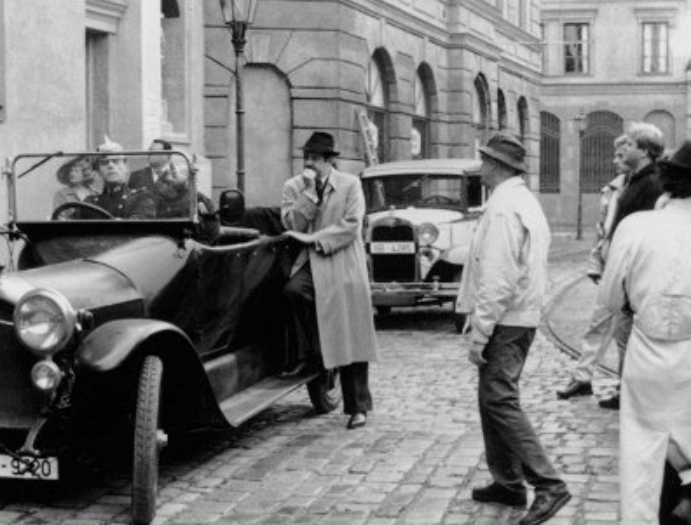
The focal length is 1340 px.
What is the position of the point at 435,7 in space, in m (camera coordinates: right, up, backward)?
(2.02, 5.72, -30.11)

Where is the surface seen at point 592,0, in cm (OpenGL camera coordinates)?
(975, 1035, -5260)

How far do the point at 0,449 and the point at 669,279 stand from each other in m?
3.43

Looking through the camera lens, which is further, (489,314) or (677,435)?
(489,314)

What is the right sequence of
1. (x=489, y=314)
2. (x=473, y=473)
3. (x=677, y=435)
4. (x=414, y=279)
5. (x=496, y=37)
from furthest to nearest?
1. (x=496, y=37)
2. (x=414, y=279)
3. (x=473, y=473)
4. (x=489, y=314)
5. (x=677, y=435)

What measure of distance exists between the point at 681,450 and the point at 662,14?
163 ft

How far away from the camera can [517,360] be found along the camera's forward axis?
640 cm

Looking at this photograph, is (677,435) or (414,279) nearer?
(677,435)

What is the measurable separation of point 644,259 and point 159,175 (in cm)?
379

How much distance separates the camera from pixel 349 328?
8.75 meters

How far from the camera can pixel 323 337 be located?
343 inches

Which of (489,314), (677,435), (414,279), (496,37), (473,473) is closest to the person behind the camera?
(677,435)

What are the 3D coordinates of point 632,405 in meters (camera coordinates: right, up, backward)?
(1.06, -0.53, -4.90)

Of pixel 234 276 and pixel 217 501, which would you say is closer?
pixel 217 501

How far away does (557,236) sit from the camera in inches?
1703

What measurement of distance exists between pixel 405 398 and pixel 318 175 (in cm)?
203

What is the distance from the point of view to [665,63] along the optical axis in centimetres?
5230

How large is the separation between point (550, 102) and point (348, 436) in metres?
45.6

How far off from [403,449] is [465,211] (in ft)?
25.1

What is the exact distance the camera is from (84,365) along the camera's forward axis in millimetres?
6292

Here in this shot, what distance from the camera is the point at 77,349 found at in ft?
21.1

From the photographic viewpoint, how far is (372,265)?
1513 cm

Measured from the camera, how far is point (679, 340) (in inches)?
191
